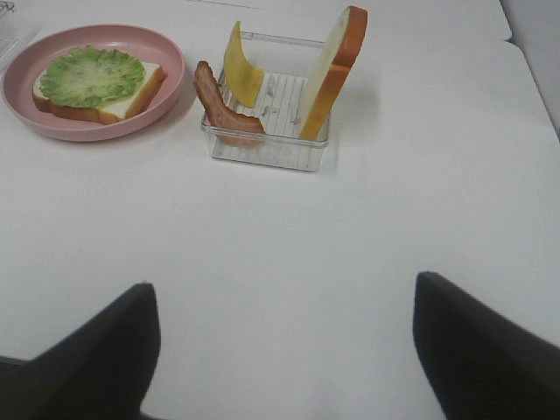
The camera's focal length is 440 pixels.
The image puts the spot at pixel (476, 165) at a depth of 49 cm.
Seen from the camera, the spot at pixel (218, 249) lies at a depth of 41 cm.
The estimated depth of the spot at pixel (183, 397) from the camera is 32 cm.
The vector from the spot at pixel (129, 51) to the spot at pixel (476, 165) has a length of 46 cm.
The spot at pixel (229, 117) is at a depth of 47 cm.
